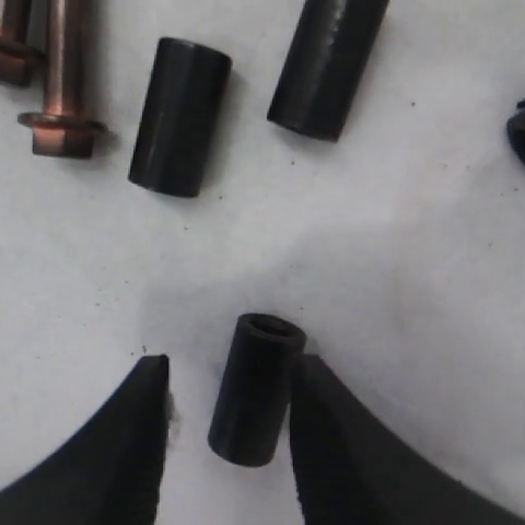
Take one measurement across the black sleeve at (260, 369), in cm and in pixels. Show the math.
Real size ~ 3.8 cm
Endpoints: (235, 464), (275, 316)
Size in pixels = sqrt((275 - 235)**2 + (464 - 316)**2) = 153 px
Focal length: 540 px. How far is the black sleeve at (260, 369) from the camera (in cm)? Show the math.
Distance from the camera = focal length * real size / size in pixels = 540 * 3.8 / 153 = 13.4 cm
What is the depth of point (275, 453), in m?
0.15
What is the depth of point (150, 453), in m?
0.10
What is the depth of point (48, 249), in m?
0.15
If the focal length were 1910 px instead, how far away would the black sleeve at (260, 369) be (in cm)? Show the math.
Distance from the camera = focal length * real size / size in pixels = 1910 * 3.8 / 153 = 47.4 cm
